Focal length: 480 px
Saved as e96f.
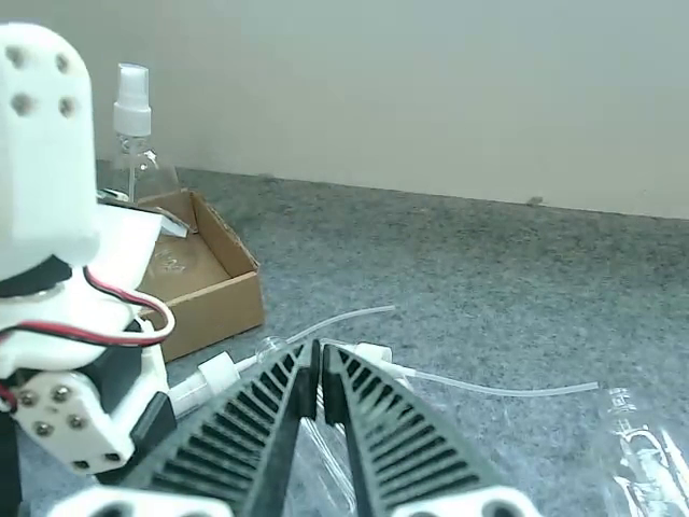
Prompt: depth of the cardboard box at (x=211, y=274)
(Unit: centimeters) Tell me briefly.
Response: 37 centimetres, roughly.

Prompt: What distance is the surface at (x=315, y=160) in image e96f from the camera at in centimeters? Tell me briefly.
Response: About 49 centimetres from the camera.

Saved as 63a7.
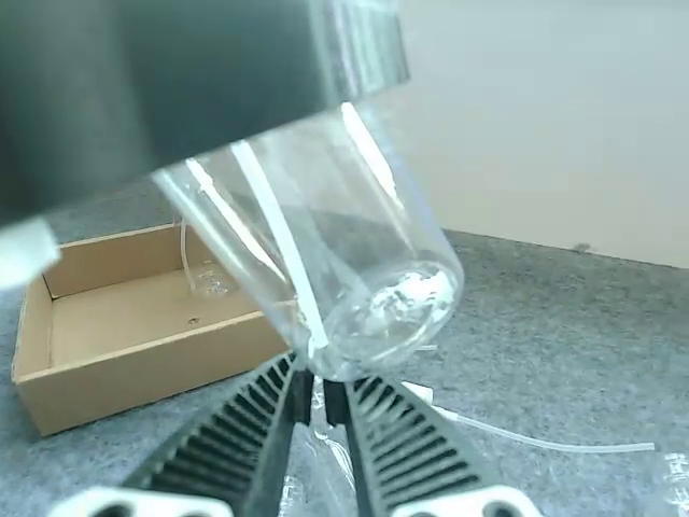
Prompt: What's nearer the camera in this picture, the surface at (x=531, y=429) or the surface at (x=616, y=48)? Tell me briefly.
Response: That would be the surface at (x=531, y=429).

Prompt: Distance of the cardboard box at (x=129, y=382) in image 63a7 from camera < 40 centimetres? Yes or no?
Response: yes

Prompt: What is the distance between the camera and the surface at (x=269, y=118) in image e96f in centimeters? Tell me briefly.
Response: 48 centimetres or so.

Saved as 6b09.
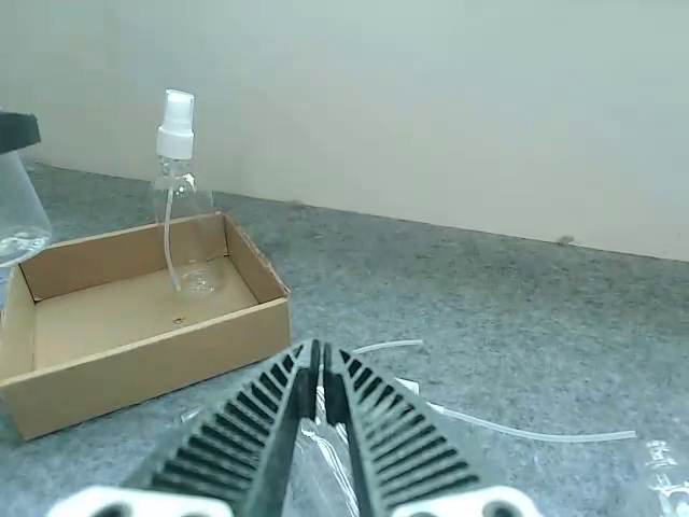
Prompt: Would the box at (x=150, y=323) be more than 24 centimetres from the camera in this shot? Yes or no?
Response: yes

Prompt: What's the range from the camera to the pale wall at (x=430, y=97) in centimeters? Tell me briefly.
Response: It's roughly 42 centimetres from the lens.

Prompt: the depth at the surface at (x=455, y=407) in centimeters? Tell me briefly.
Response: The surface at (x=455, y=407) sits about 28 centimetres away.

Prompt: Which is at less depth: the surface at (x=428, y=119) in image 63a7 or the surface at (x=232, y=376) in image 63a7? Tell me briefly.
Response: The surface at (x=232, y=376) in image 63a7, it seems.

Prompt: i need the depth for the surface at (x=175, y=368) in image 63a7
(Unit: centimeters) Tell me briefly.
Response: Somewhere near 27 centimetres.

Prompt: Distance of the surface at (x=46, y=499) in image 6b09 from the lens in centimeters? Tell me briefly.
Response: Roughly 23 centimetres from the viewpoint.

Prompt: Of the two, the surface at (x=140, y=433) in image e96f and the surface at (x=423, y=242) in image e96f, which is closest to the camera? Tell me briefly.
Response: That would be the surface at (x=140, y=433) in image e96f.

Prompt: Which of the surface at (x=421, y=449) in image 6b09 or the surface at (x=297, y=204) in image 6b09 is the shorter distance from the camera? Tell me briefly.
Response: the surface at (x=421, y=449) in image 6b09

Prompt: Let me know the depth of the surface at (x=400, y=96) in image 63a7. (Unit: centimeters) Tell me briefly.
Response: 44 centimetres or so.

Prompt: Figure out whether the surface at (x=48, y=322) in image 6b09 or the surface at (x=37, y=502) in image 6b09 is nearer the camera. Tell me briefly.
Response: Closer: the surface at (x=37, y=502) in image 6b09

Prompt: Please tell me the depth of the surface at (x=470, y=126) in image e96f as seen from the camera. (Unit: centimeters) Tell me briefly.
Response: Roughly 43 centimetres.

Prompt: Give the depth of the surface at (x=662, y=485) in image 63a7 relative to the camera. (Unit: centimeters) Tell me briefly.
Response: Maybe 23 centimetres.

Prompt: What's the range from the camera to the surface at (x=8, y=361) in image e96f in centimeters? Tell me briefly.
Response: Estimated at 13 centimetres.

